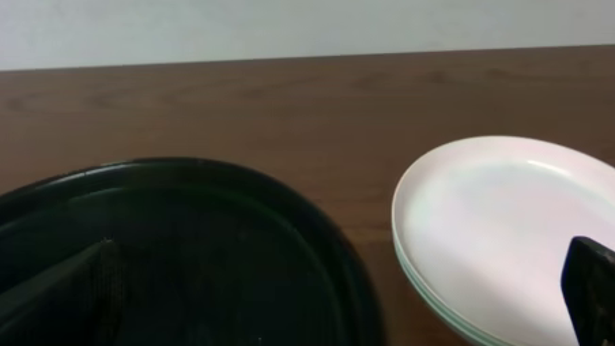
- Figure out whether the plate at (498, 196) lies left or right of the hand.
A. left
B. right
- B
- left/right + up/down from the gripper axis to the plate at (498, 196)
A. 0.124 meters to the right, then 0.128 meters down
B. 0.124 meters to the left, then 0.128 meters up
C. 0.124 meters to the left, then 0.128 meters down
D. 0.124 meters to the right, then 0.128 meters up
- A
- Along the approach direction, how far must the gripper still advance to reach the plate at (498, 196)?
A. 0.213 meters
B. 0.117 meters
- A
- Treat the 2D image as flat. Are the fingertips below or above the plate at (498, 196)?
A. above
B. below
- B
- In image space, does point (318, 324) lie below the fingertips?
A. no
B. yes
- B
